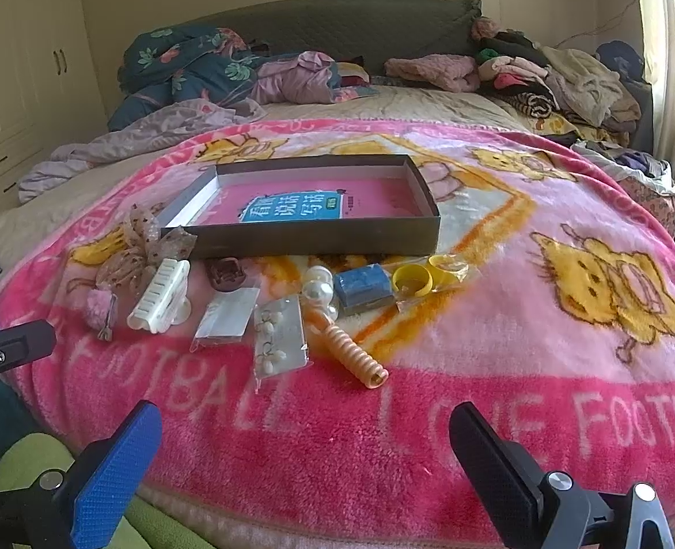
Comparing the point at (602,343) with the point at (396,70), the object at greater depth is the point at (396,70).
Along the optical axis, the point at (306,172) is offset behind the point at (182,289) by 21.9 cm.
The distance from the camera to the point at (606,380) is 21.4 cm.
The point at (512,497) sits 6.7 cm from the camera.
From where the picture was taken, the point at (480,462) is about 8.6 cm away.
